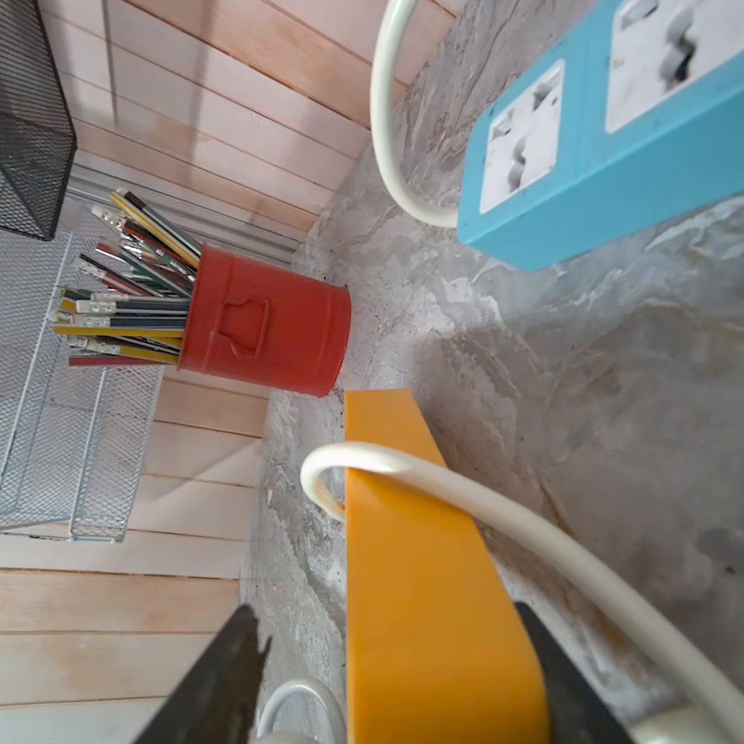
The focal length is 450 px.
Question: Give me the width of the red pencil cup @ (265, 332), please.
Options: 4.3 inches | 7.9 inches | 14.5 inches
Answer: 4.3 inches

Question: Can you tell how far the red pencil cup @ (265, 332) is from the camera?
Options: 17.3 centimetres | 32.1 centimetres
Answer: 32.1 centimetres

